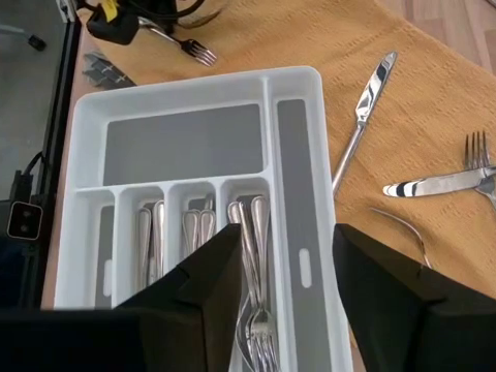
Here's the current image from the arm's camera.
<question>The fork seen at column 477, row 158 won't move. To reach it, does the silver table knife seen at column 376, row 83 go up or down in the image?</question>
<answer>down</answer>
<question>Measured against the fork seen at column 477, row 158, does the silver table knife seen at column 376, row 83 sit left or right in the frame?</question>
<answer>left</answer>
<question>do the fingertips overshoot the fork seen at column 477, row 158 when the gripper goes 11 cm forward? True or false?</question>
<answer>false</answer>
